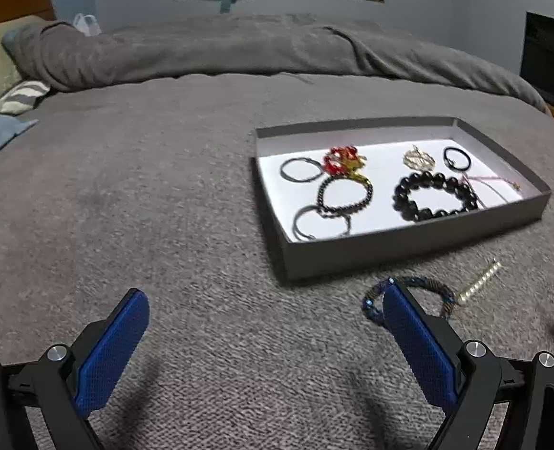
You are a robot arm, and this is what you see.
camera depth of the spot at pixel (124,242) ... 8.7 in.
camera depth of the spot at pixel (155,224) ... 9.4 in.
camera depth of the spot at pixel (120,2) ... 59.4 in.
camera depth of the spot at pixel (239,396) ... 5.0 in.
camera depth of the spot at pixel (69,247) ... 8.3 in.
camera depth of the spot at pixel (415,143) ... 13.8 in.
